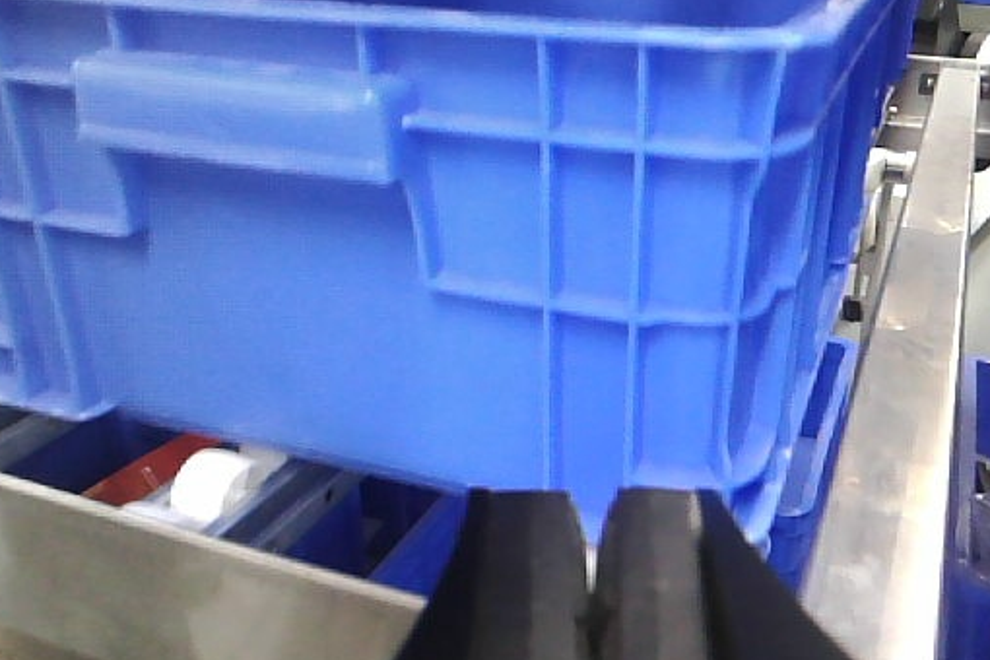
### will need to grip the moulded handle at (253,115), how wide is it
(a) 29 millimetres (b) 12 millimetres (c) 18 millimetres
(a) 29 millimetres

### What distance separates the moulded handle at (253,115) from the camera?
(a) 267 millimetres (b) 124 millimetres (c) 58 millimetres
(a) 267 millimetres

